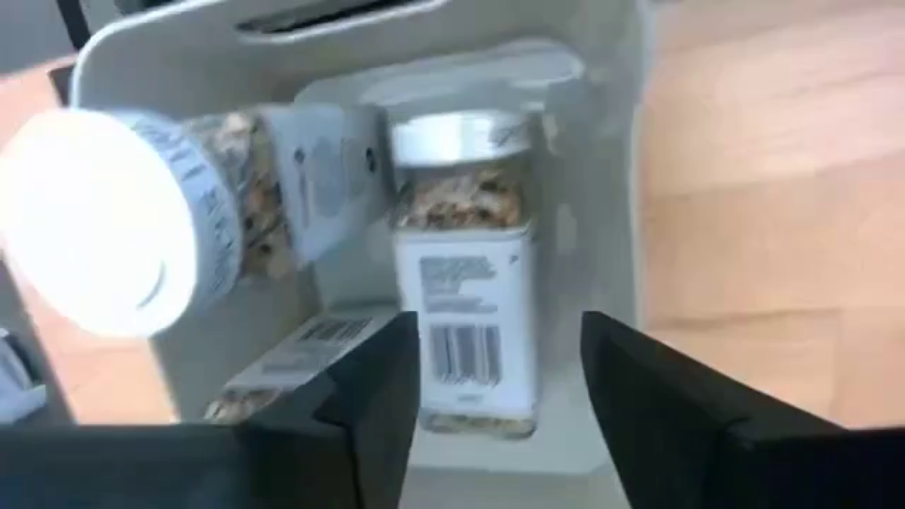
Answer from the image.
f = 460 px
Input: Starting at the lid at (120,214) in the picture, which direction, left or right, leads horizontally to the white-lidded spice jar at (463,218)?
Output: Right
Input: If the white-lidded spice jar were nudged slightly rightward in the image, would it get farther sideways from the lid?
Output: Yes
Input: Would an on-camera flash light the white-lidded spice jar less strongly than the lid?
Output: Yes
